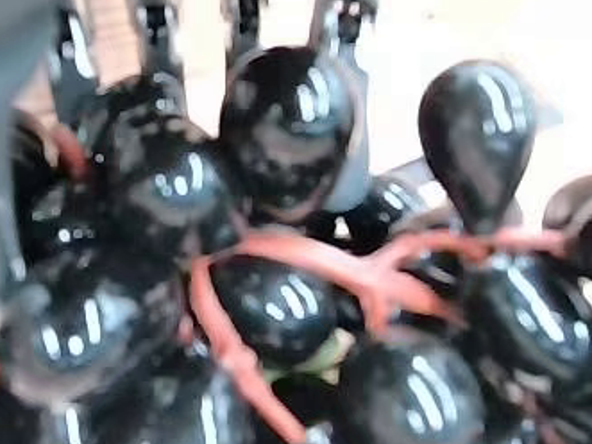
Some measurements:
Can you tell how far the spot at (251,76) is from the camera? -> That's 9.0 cm.
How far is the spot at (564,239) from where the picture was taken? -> 9.9 cm or so.
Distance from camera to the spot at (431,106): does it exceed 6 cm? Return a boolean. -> True
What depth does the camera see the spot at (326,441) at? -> About 8.6 cm from the camera.
